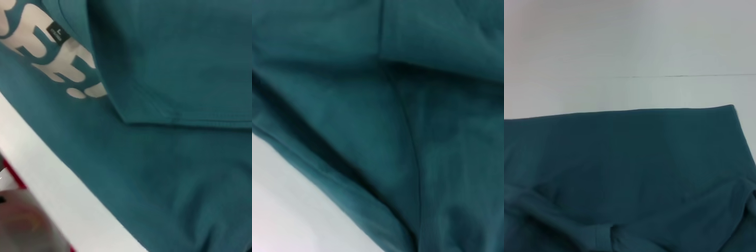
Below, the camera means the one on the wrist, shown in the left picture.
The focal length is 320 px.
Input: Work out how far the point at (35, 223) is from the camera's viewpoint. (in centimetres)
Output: 65.5
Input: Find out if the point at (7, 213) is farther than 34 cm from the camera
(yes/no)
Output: yes
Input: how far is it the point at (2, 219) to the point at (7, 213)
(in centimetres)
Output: 2.0
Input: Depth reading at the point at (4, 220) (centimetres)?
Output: 60.5
